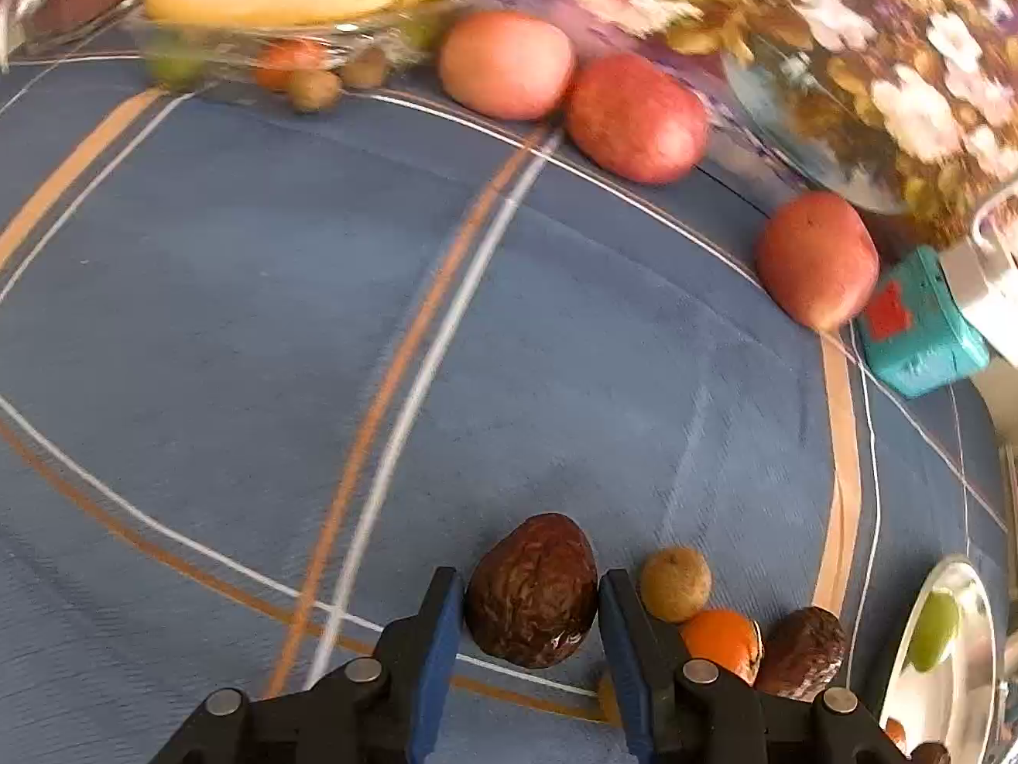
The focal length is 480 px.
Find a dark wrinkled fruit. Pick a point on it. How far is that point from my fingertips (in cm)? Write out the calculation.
Where the fingertips would meet: pixel (523, 577), depth: about 13.1 cm
Dark wrinkled fruit: pixel (532, 596), depth: about 11.1 cm
Forward = object depth - fingertip depth = 11.1 - 13.1 = -2.0 cm
Right of the fingertips: about 0.2 cm
Down from the fingertips: about -0.1 cm
Distance = sqrt(forward^2 + right^2 + down^2) = sqrt((-2.0)^2 + 0.2^2 + (-0.1)^2) = 2.0 cm
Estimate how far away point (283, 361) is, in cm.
13.5
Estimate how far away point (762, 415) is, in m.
0.19
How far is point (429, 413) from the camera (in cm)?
14.7
